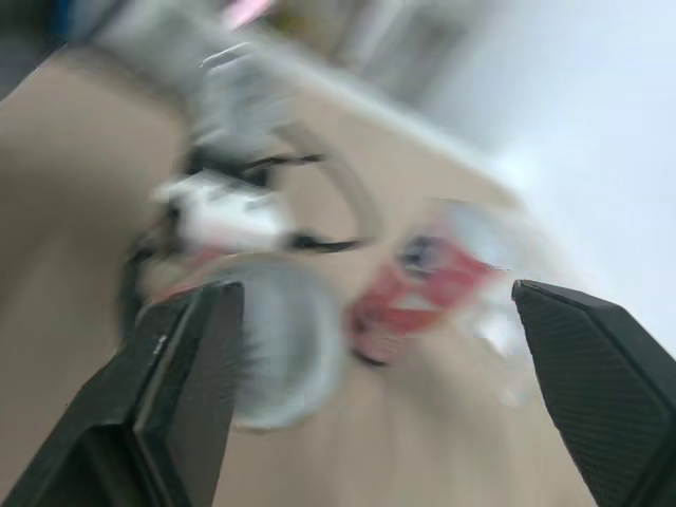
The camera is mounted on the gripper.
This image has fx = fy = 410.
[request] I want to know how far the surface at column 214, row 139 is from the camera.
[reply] From where the picture was taken, the surface at column 214, row 139 is about 0.235 meters away.
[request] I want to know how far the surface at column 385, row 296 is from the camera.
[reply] From where the picture was taken, the surface at column 385, row 296 is about 0.327 meters away.
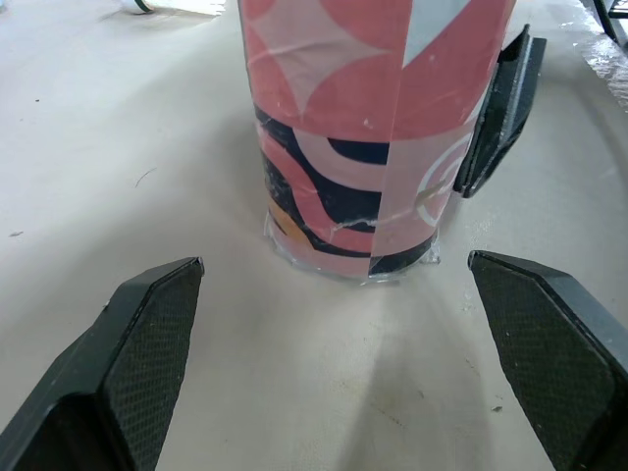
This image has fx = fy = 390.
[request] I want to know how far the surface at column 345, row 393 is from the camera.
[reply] From where the picture was taken, the surface at column 345, row 393 is about 0.098 meters away.
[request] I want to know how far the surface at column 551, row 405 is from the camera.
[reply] From where the picture was taken, the surface at column 551, row 405 is about 0.069 meters away.
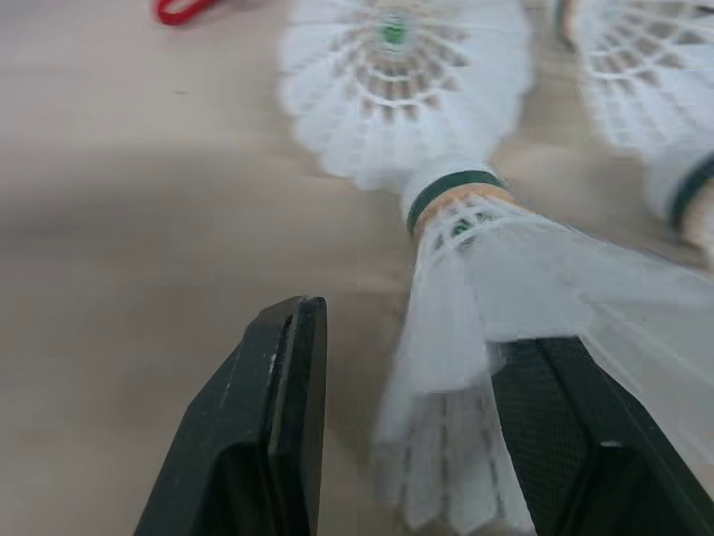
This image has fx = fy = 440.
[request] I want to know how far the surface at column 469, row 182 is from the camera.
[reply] From where the picture was taken, the surface at column 469, row 182 is about 0.123 meters away.
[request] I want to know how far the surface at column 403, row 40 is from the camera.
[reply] From where the picture was taken, the surface at column 403, row 40 is about 0.158 meters away.
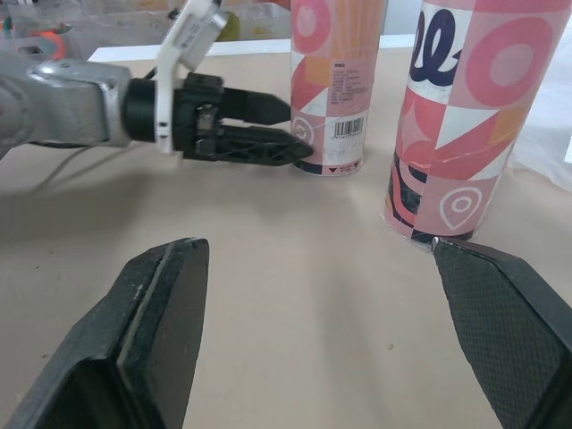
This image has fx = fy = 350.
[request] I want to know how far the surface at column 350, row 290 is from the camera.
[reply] From where the picture was taken, the surface at column 350, row 290 is about 0.198 meters away.
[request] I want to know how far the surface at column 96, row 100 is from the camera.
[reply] From where the picture was taken, the surface at column 96, row 100 is about 0.243 meters away.
